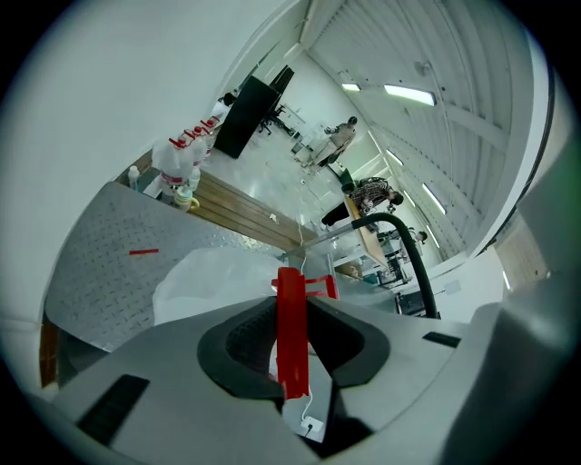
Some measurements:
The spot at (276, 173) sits 243.1 cm from the camera.
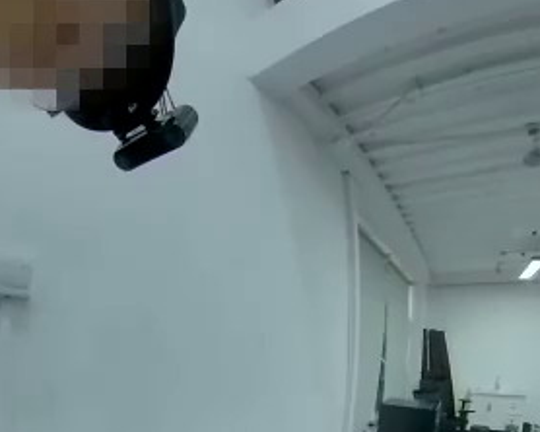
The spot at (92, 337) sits 55.1 cm from the camera.
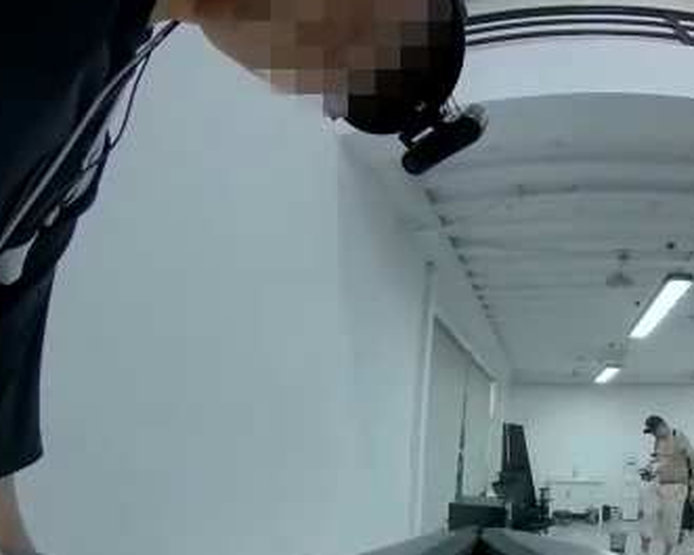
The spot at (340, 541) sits 103.0 cm from the camera.
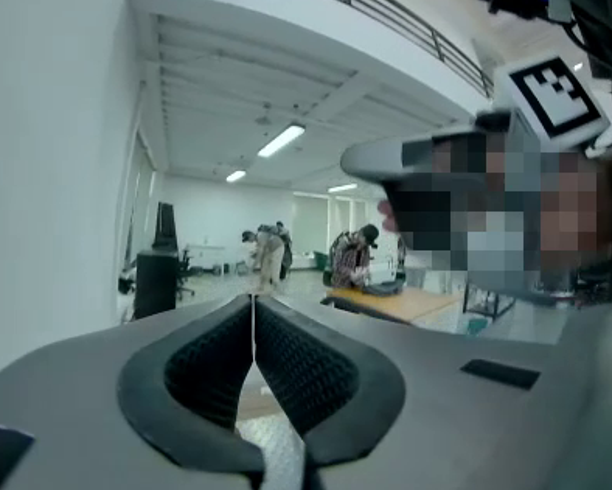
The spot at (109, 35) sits 58.9 cm from the camera.
